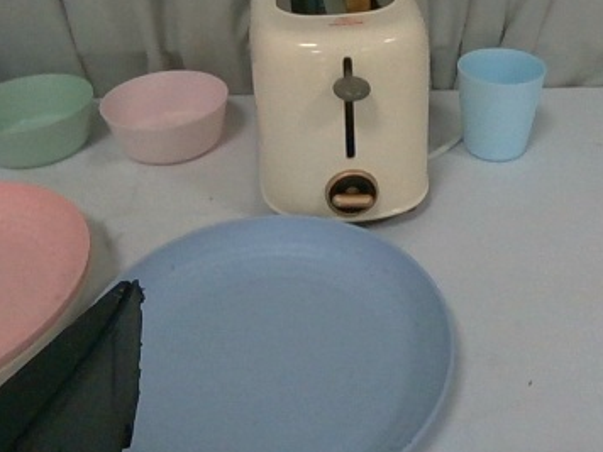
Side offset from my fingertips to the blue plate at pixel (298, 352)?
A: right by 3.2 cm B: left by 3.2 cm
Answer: B: left by 3.2 cm
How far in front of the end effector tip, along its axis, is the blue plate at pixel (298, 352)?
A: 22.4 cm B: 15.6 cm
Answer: A: 22.4 cm
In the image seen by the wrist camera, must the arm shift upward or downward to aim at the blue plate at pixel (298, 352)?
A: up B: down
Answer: B: down
